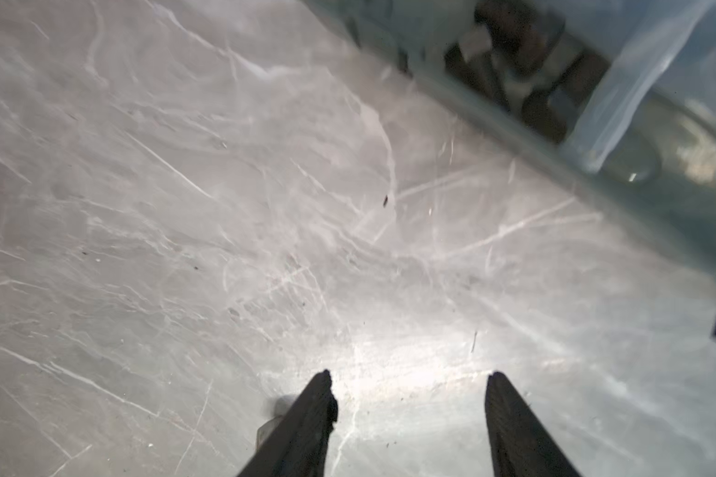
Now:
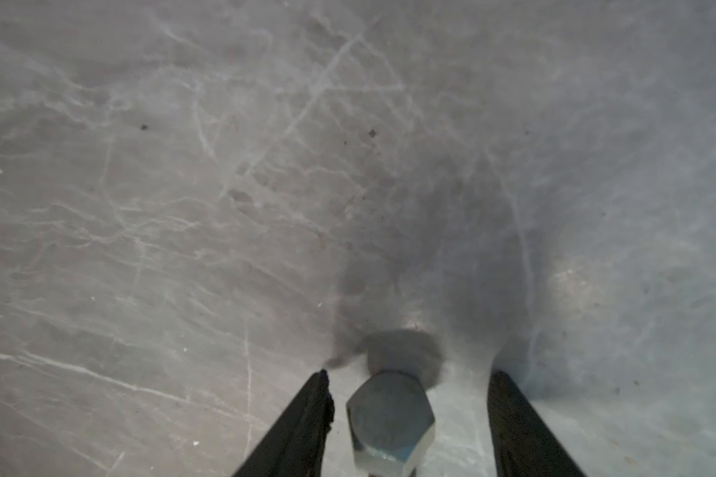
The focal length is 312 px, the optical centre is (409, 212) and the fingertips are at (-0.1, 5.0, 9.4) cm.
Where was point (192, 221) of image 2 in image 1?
[203, 316]
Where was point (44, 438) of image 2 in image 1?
[28, 426]
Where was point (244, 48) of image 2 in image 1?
[257, 254]
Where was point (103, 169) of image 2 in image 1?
[163, 278]
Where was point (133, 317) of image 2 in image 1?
[144, 357]
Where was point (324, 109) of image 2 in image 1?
[285, 288]
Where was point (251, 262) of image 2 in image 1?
[228, 344]
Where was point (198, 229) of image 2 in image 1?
[205, 321]
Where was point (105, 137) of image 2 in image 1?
[172, 265]
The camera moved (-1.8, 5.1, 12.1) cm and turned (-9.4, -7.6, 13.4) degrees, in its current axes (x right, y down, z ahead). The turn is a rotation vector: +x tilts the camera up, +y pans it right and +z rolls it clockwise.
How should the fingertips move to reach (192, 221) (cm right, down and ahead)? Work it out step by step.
In image 1: (203, 316)
Lens distortion: small
With the camera's turn undone = (203, 316) rotated by (9.4, 7.6, -13.4) degrees = (286, 292)
Shift in x = 286 - 192 = 94 px
Pixels from centre = 286 - 409 = -123 px
Depth = (focal length * move right - pixels from centre * move ahead) / shift = (312 * (-1.8) - (-123) * 12.1) / 94 = (-561.6 - (-1488.3)) / 94 = 926.7 / 94 = 9.9 cm
Right of the camera = (x - centre x) * depth / focal length = (192 - 409) * 9.9 / 312 = -6.9 cm
Down from the camera = (y - centre y) * depth / focal length = (221 - 212) * 9.9 / 312 = 0.3 cm
Offset = (right, down, depth) - fingertips = (-6.9, 0.3, 9.9) - (-0.1, 5.0, 9.4) = (-6.8, -4.7, 0.5) cm
Would the fingertips close on that exact spot? no
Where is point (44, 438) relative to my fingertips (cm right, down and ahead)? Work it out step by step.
In image 1: (28, 426)
Lens distortion: small
With the camera's turn undone = (28, 426) rotated by (9.4, 7.6, -13.4) degrees = (186, 397)
Shift in x = 186 - 44 = 142 px
Pixels from centre = 186 - 409 = -223 px
Depth = (focal length * move right - pixels from centre * move ahead) / shift = (312 * (-1.8) - (-223) * 12.1) / 142 = (-561.6 - (-2698.3)) / 142 = 2136.7 / 142 = 15.0 cm
Right of the camera ≈ -17.6 cm
Down from the camera ≈ 10.2 cm
Offset = (right, down, depth) - fingertips = (-17.6, 10.2, 15.0) - (-0.1, 5.0, 9.4) = (-17.5, 5.2, 5.6) cm
Would the fingertips close on that exact spot? no
